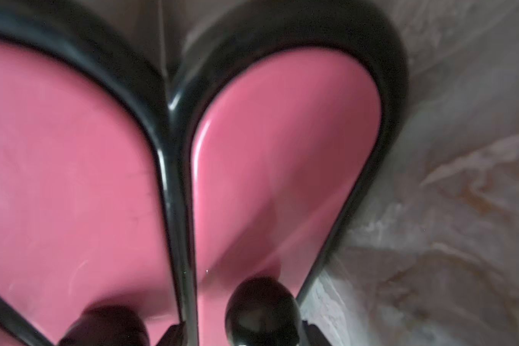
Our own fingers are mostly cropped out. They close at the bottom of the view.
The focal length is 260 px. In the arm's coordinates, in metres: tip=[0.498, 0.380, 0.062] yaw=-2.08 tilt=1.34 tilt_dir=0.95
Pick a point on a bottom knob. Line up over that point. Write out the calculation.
Bottom knob: at (261, 322)
Where the gripper would land: (246, 337)
Gap right in the image ≈ 0.004 m
Gap up in the image ≈ 0.010 m
Image right, in the arm's axes = (cos(yaw), sin(yaw)) = (cos(-2.08), sin(-2.08)) = (-0.487, -0.873)
Image up, in the arm's axes = (-sin(yaw), cos(yaw)) = (0.873, -0.487)
Move = gap right * image right + gap up * image up = 0.004 * (-0.487, -0.873) + 0.010 * (0.873, -0.487) = (0.007, -0.008) m
Target = tip + move = (0.498, 0.380) + (0.007, -0.008) = (0.505, 0.372) m
Length of the move = sqrt(0.007^2 + (-0.008)^2) = 0.011 m
Lined up to begin with (within 0.02 m)? 0.011 < 0.02, so yes
